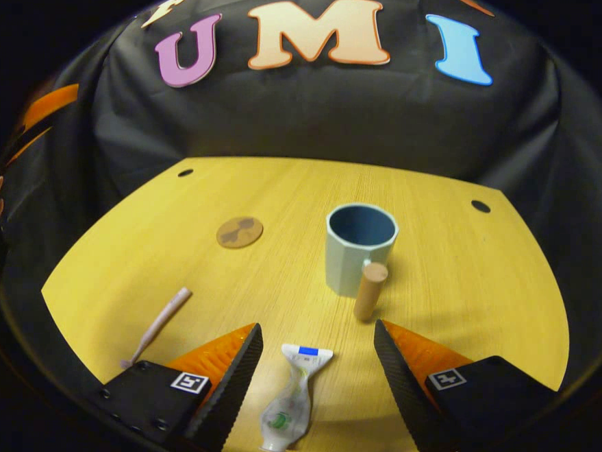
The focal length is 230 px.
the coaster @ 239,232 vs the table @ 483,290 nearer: the table
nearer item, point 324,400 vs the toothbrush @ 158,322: point 324,400
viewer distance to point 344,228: 0.27 meters
